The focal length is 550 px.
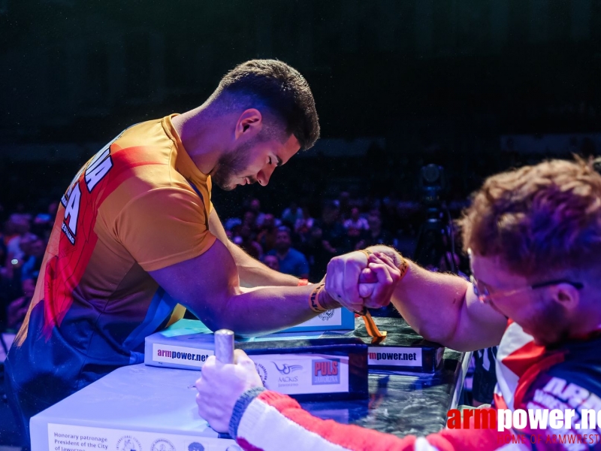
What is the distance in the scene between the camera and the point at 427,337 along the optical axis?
46.4 inches

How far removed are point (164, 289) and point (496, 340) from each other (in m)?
0.77

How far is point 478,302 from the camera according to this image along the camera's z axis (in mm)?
1198

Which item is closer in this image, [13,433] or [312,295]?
[312,295]

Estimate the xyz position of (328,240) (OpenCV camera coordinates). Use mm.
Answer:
(251, 137, 4927)

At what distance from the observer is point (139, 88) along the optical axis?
498cm

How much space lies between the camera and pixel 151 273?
1.25 meters

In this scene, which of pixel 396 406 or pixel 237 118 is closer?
pixel 396 406

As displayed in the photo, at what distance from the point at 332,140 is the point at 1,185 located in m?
3.38

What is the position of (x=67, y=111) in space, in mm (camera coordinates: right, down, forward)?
(-2195, -1074, 5184)

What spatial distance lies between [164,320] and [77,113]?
14.7 feet

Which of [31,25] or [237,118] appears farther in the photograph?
[31,25]

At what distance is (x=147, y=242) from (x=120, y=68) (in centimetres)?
421

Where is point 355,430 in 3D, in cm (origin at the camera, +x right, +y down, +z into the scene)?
(7, 28, 75)

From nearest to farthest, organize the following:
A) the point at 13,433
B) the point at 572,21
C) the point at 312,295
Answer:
the point at 312,295 → the point at 13,433 → the point at 572,21

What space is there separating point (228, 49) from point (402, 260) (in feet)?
12.9

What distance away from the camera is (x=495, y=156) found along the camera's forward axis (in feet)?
16.0

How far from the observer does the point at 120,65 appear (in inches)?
194

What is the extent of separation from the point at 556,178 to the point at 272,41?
13.7 ft

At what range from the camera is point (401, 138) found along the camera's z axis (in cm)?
502

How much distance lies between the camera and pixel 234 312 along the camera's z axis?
123 cm

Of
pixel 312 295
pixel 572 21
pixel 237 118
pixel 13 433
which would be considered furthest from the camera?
pixel 572 21

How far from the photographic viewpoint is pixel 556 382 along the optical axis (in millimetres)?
632
